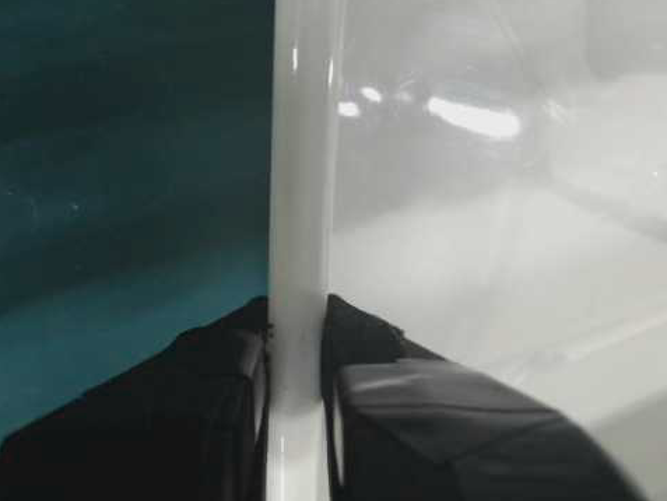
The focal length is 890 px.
Prompt: How far away from the viewer does the point at [2, 399] sit? Roughly is fine. Spell it out.
Response: Six inches.

Prompt: How far away from the viewer does the point at [193, 290] sit? Roughly is fine. Spell it out.
Response: Six inches.

Prompt: How far away from the viewer does the point at [179, 200] sit? Roughly is fine. Spell it out.
Response: Six inches.

Prompt: How far away from the viewer does the point at [266, 122] sit? Roughly is fine. Spell it out.
Response: Six inches.

